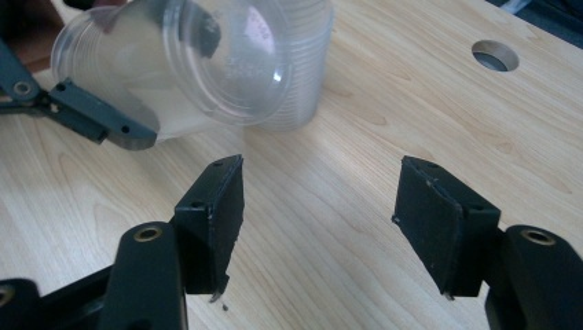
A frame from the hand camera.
I need the actual distance from pixel [395, 132] to pixel [393, 266], not the on-screen one. A rough figure will do. Answer: 12 cm
I need the actual distance from pixel [257, 245] to pixel [180, 138], not the on-screen one. A rough figure will do. Answer: 11 cm
I need the actual distance from pixel [494, 278] to pixel [321, 151], not the on-screen one. A rough figure will do. Answer: 19 cm
Pixel [257, 245] nearer to the lens than pixel [321, 151]? Return a boolean. Answer: True
What's the distance from my viewpoint to pixel [395, 132]? A rough figure will do. Answer: 26 cm
Is distance camera to pixel [494, 278] smaller than 3 cm? Return a boolean. Answer: False
Less than 20 cm between the lens and pixel [180, 138]? Return a boolean. Answer: False
Pixel [543, 26]: how much farther than pixel [393, 266]? A rough figure will do. Answer: 114 cm
